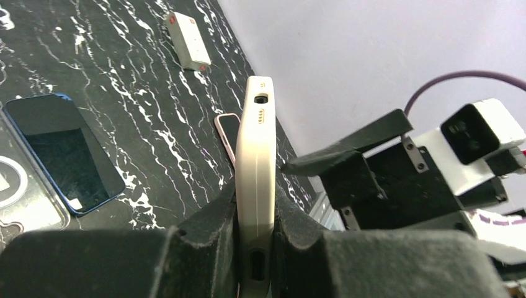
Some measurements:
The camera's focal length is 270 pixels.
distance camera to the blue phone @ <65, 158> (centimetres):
30.6
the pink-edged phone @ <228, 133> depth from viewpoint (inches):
21.9
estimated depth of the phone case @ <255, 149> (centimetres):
8.3
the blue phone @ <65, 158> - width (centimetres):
7.0
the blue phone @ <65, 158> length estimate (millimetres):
148
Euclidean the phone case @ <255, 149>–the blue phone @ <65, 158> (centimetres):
31.5
